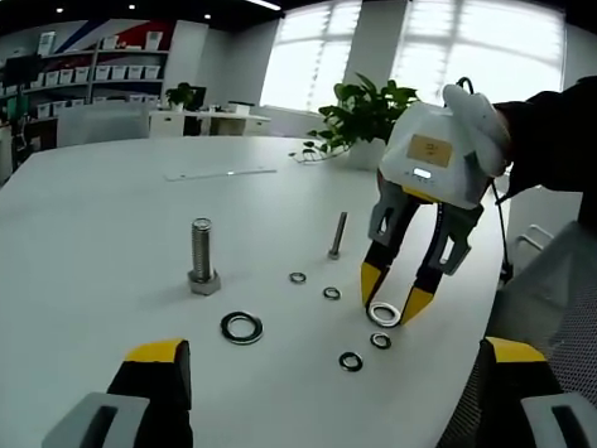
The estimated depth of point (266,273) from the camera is 289 mm.
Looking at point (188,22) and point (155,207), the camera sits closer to point (155,207).
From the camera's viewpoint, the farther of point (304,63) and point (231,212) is point (304,63).
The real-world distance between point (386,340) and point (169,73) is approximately 5772 mm.
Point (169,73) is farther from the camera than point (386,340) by 4063 mm.
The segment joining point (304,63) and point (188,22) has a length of 2893 mm.
